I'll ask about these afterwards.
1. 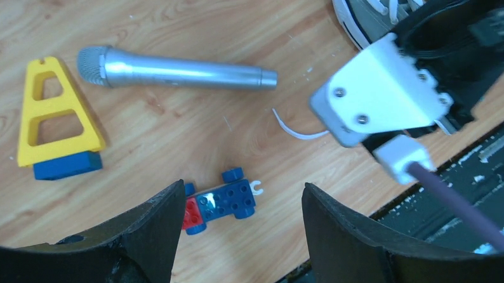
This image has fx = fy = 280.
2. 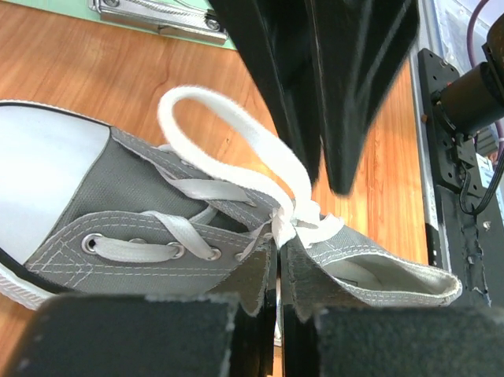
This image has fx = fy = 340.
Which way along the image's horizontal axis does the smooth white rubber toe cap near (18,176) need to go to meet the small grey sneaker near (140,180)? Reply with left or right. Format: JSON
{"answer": "right"}
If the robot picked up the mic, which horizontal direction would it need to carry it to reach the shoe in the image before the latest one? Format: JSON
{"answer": "right"}
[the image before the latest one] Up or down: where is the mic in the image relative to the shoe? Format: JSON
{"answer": "down"}
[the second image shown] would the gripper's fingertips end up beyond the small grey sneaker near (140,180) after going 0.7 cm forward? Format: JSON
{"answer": false}
